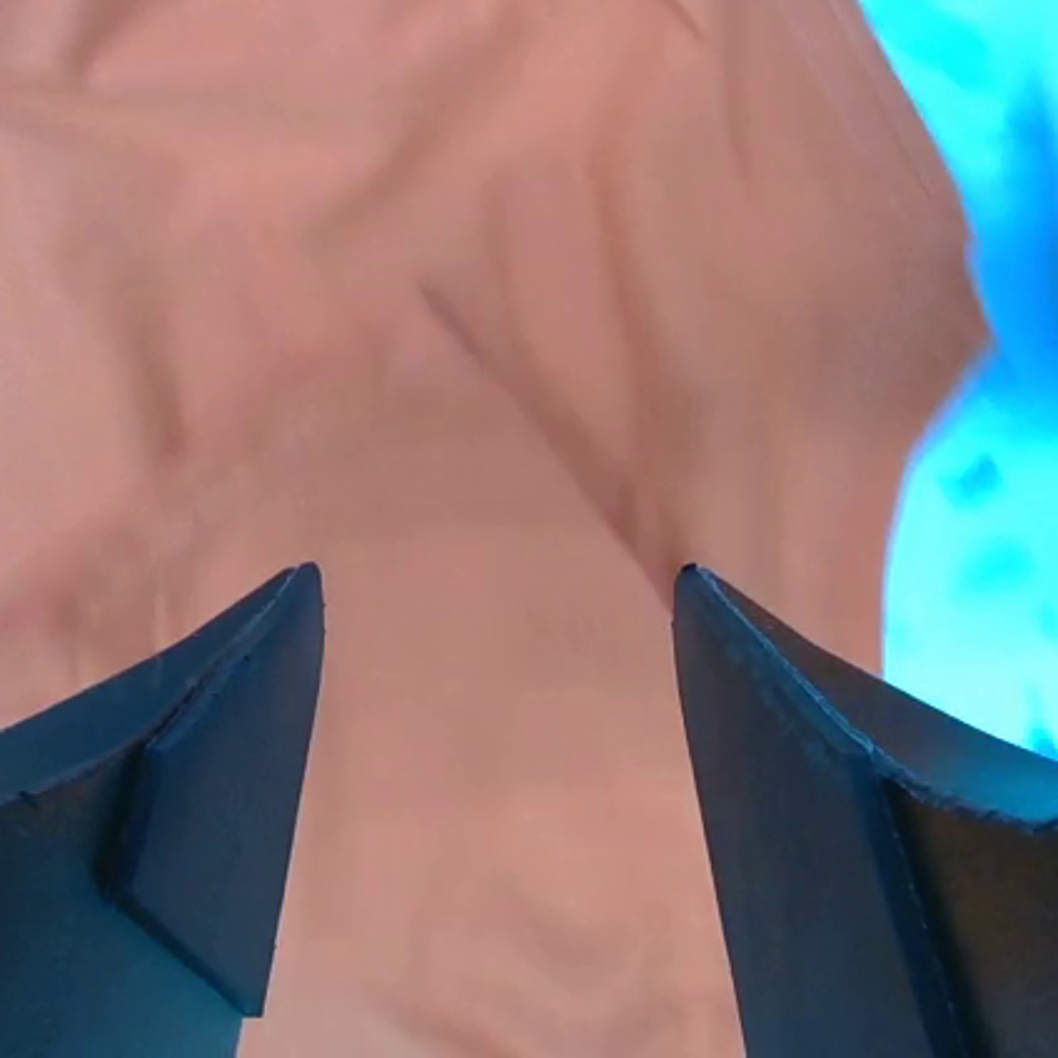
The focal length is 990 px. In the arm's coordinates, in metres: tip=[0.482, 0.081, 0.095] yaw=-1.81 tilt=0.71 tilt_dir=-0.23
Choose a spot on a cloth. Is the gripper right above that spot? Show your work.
Cloth: at (460, 233)
Where the gripper would land: (500, 495)
Error right in the image ~ -0.008 m
Error up in the image ~ 0.059 m
Image right, in the arm's axes = (cos(yaw), sin(yaw)) = (cos(-1.81), sin(-1.81)) = (-0.237, -0.972)
Image up, in the arm's axes = (-sin(yaw), cos(yaw)) = (0.972, -0.237)
Move = error right * image right + error up * image up = -0.008 * (-0.237, -0.972) + 0.059 * (0.972, -0.237) = (0.059, -0.006) m
Target = tip + move = (0.482, 0.081) + (0.059, -0.006) = (0.541, 0.075) m
Distance to move = sqrt(0.059**2 + (-0.006)**2) = 0.059 m
Lined up (within 0.02 m)? 0.059 >= 0.02, so no
